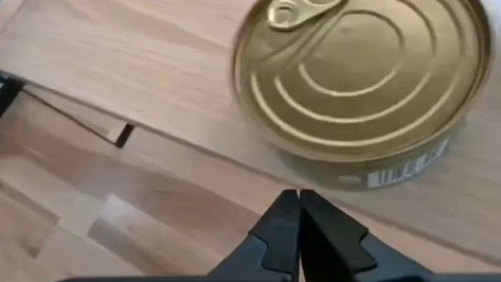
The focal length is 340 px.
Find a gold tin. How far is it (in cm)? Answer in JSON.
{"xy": [364, 45], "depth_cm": 11.8}
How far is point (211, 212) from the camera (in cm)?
30.1
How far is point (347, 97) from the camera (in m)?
0.113
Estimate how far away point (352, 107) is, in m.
0.112
